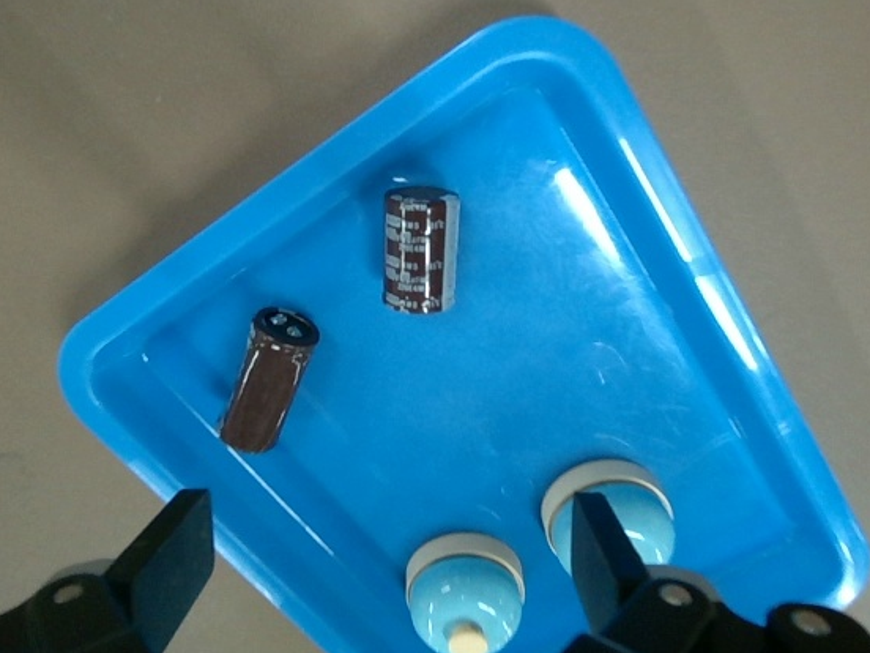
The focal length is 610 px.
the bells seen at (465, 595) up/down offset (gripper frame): 100 millimetres down.
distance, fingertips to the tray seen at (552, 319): 139 millimetres.
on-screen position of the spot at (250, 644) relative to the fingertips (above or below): Below.
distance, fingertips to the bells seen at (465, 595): 168 millimetres.
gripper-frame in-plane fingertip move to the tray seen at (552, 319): 65 millimetres right and 41 millimetres up.
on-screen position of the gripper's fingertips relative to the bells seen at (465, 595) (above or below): Above.
